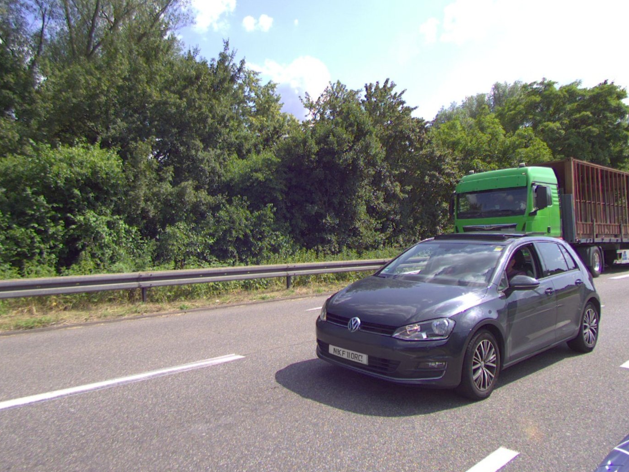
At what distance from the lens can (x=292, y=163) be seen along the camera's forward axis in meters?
16.8

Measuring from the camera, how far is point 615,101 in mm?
38543

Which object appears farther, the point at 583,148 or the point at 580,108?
the point at 580,108

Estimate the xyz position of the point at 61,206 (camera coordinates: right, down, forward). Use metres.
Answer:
(-6.72, -0.75, 11.37)

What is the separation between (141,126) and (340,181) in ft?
25.8

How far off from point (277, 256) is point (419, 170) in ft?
40.9

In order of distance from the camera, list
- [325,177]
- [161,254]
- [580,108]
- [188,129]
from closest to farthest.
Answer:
[161,254] < [188,129] < [325,177] < [580,108]

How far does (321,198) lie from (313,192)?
49 cm

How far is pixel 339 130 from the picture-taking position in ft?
54.7

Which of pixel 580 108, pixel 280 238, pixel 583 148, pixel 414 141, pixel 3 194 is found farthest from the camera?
pixel 580 108

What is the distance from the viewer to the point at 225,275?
1031 centimetres

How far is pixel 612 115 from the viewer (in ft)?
123

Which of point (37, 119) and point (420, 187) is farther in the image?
point (420, 187)

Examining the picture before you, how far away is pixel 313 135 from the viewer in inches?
694

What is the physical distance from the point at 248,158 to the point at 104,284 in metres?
11.9

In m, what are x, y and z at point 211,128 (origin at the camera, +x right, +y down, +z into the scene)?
(-4.29, -4.29, 18.40)

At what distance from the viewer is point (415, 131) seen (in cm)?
2243

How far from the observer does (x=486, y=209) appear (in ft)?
47.6

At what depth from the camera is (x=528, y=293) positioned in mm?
4954

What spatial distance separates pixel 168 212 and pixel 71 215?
10.1ft

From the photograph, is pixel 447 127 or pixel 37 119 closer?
pixel 37 119

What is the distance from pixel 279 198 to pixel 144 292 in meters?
7.91

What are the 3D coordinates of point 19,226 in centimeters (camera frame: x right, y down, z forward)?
(-743, -23, 1070)
